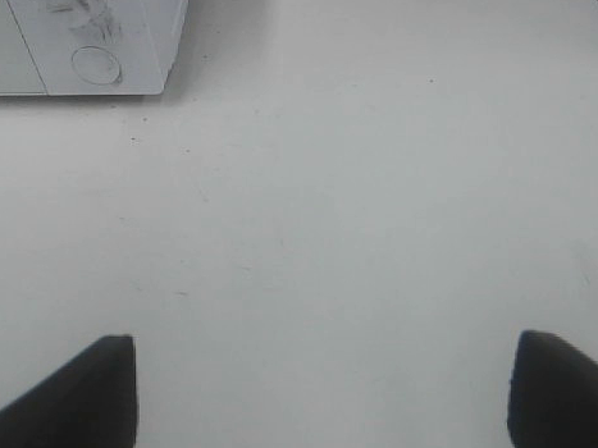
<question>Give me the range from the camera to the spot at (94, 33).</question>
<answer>Estimated at 47.6 centimeters.</answer>
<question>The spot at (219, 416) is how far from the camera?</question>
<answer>Approximately 36.5 centimeters.</answer>
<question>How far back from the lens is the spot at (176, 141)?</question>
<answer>50.9 centimeters from the camera.</answer>
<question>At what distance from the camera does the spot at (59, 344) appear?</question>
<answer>The spot at (59, 344) sits about 39.8 centimeters away.</answer>
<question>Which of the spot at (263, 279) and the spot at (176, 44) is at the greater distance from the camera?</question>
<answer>The spot at (176, 44), I'd say.</answer>
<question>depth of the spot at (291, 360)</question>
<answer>Around 38.4 centimeters.</answer>
